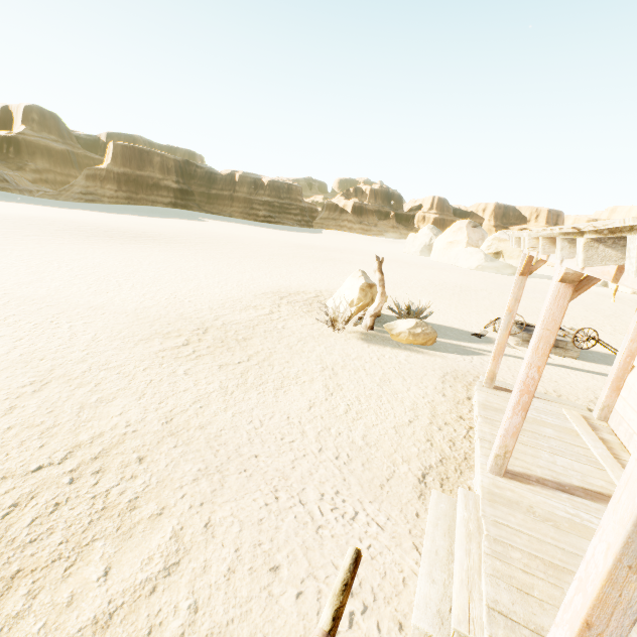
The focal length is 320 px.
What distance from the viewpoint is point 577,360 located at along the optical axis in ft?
33.0

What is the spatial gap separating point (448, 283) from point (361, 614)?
74.5 ft

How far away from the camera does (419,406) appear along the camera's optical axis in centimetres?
619

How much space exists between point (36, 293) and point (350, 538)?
11350mm

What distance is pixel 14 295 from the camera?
936cm

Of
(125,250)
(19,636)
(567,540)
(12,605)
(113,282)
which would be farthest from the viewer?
(125,250)

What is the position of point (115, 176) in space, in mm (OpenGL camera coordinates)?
(-48351, 33691, -76634)

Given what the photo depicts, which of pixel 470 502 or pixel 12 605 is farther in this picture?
pixel 470 502

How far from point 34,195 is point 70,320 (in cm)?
9579

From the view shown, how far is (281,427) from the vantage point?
5.05m

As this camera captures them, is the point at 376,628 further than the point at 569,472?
No

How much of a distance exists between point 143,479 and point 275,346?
461cm

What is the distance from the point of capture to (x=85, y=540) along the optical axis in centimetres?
306

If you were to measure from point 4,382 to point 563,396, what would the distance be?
36.1 feet

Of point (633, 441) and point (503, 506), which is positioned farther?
point (633, 441)

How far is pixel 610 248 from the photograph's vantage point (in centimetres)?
193

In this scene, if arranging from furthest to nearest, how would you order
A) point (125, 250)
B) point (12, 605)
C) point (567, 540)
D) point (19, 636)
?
point (125, 250)
point (567, 540)
point (12, 605)
point (19, 636)

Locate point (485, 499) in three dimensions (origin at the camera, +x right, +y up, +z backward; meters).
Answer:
(1.85, -2.01, -3.59)

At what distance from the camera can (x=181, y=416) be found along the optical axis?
501 centimetres

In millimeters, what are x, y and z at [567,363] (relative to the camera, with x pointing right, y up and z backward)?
(7472, -1345, -9670)

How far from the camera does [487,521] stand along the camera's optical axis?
334 cm

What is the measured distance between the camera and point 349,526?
3548mm

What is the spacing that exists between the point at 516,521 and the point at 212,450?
3674mm
